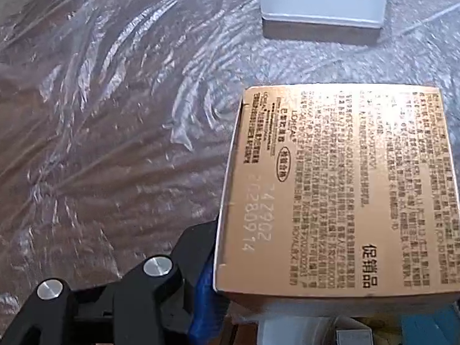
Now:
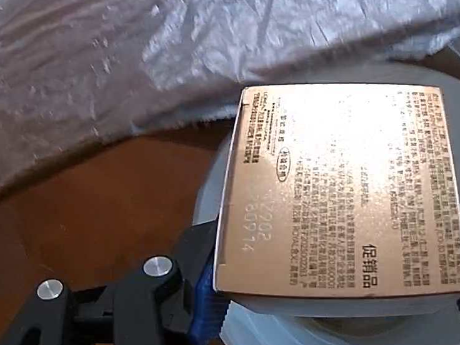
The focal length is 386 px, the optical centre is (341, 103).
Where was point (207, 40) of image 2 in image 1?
hidden
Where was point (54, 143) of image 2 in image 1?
hidden
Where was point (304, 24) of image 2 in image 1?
hidden
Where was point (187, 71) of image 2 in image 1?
hidden
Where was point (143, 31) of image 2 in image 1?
hidden
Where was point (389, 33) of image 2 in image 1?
out of view
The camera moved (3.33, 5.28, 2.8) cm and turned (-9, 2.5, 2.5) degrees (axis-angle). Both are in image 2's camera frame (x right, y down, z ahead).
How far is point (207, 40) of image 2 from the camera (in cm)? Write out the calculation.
Match in image 1: hidden, so can't triangulate
Depth by eye ≈ 13.0 cm
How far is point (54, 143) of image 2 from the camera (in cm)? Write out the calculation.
Match in image 1: hidden, so can't triangulate
Depth by eye ≈ 10.5 cm
